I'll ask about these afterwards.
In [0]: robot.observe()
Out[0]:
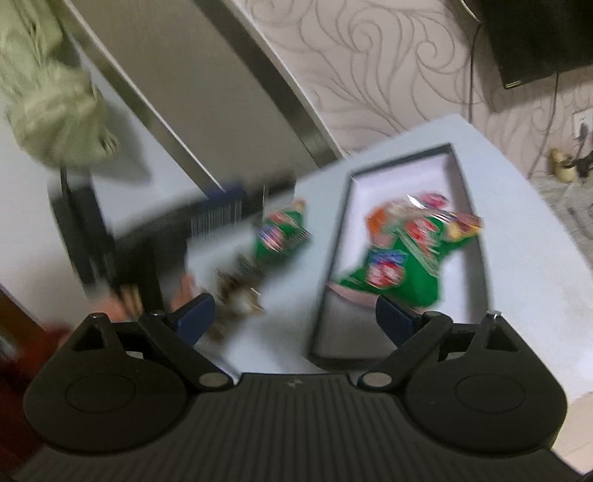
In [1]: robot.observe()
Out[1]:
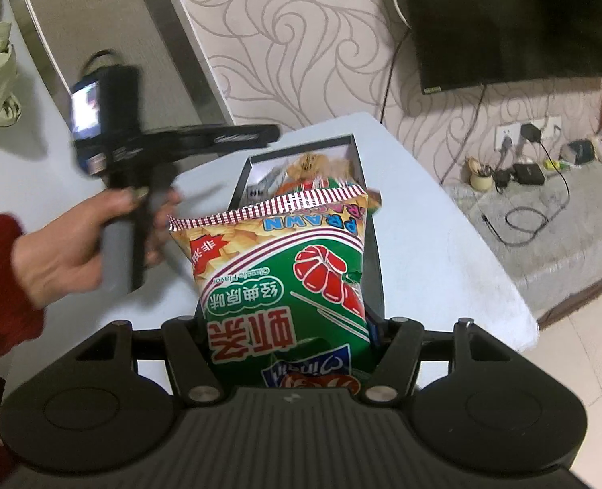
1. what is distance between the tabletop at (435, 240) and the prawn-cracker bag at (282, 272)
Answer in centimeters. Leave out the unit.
27.4
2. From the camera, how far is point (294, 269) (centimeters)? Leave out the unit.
9.4
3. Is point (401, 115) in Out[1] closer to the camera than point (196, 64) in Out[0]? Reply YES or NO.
NO
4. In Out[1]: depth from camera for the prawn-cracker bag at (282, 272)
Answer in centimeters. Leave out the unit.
9.4
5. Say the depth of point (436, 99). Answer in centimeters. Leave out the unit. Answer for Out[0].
57.3
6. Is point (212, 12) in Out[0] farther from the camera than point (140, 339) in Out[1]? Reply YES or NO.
YES
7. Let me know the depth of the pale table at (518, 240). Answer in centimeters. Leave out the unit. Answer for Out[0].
23.8
